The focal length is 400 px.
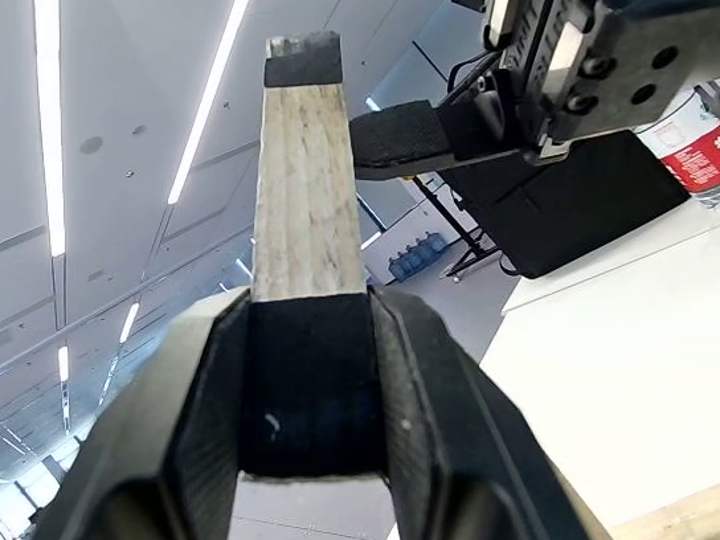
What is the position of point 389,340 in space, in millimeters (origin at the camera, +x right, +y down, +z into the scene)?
(6, 13, 75)

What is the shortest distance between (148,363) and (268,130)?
88mm

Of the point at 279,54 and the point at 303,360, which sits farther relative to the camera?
the point at 279,54

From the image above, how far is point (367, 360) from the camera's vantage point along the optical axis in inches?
3.38

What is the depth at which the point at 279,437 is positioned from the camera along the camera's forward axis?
0.256 feet

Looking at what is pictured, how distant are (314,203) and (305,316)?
3.6 cm

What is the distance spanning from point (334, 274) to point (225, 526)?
5.7cm

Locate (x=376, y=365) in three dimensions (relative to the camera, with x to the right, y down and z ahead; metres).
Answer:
(0.003, 0.021, 0.085)

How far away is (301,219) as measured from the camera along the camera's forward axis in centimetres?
11.0

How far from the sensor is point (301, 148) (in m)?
0.124

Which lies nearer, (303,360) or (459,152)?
(303,360)

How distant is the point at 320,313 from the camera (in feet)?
0.302

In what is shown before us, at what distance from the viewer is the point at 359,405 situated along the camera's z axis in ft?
0.266

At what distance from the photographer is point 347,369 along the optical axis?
3.33 inches

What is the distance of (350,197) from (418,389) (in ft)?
0.215

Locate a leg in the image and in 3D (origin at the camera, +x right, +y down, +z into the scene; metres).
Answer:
[302, 180], at (-0.017, -0.026, 0.118)

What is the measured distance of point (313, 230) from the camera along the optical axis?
107 millimetres

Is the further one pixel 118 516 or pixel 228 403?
pixel 228 403
